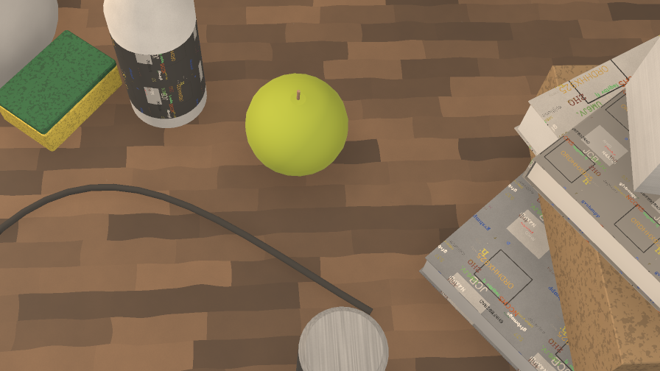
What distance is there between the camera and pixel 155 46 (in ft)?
1.837

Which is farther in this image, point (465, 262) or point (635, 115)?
point (465, 262)

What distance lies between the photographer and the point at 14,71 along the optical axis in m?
0.659

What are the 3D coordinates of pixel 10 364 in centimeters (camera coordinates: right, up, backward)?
(-23.3, -13.1, -55.9)

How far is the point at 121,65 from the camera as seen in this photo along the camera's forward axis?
1.964ft

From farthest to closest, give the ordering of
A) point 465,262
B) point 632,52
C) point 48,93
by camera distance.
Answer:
point 48,93
point 465,262
point 632,52

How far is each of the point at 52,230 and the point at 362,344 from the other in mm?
296

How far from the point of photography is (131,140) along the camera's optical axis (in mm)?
651

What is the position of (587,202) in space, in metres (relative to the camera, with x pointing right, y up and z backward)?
(0.154, -0.010, -0.459)

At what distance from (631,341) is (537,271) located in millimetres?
113

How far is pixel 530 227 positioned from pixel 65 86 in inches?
15.56

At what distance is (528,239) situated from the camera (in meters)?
0.599

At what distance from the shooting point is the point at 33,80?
0.632 meters

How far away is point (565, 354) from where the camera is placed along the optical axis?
0.558 metres

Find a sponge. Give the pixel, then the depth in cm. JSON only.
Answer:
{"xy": [59, 90], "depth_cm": 63.0}

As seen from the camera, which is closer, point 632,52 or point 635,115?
point 635,115

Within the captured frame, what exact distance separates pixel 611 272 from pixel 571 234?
0.174 ft

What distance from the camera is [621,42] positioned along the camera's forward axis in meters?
0.734
